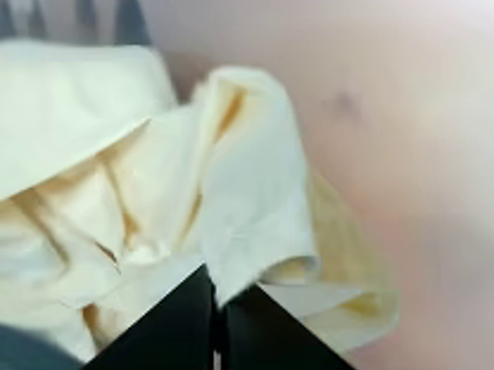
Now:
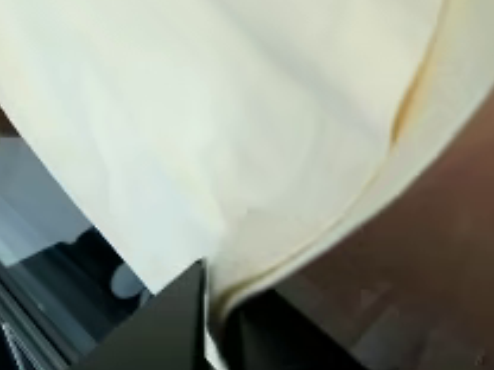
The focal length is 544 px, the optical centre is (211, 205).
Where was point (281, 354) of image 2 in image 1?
on the gripper
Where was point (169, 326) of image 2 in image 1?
on the gripper
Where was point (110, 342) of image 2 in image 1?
on the gripper
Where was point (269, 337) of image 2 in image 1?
on the gripper
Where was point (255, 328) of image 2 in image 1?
on the gripper
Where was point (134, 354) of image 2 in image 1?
on the gripper
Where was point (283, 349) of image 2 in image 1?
on the gripper
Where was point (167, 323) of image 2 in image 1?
on the gripper
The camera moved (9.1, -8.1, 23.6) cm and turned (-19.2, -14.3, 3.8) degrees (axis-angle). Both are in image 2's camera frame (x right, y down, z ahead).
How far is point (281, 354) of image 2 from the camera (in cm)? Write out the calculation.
Same point in image 1: it moves with the camera, so can't triangulate
Estimated depth ≈ 10.7 cm
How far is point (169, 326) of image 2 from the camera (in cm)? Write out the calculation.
Same point in image 1: it moves with the camera, so can't triangulate
Estimated depth ≈ 11.8 cm
